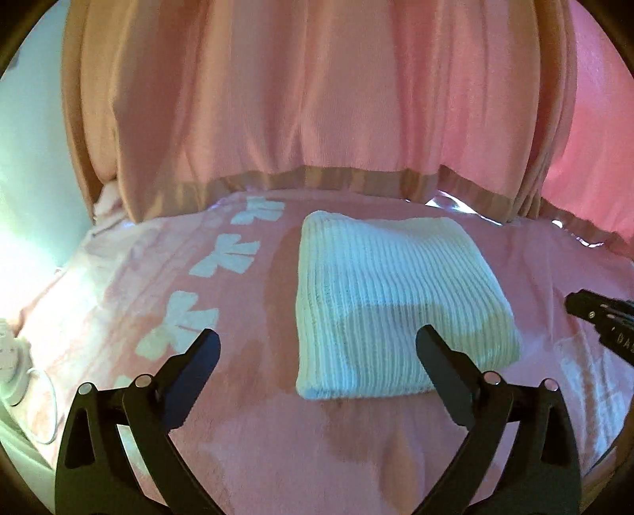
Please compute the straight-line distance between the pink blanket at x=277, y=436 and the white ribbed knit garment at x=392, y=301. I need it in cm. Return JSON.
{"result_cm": 15.4}

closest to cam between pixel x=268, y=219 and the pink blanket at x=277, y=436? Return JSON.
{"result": "pink blanket at x=277, y=436"}

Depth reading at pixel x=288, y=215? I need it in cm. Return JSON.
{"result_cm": 45.4}

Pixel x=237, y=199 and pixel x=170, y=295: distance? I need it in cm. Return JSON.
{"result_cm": 26.7}

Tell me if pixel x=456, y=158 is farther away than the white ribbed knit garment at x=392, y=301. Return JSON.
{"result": true}

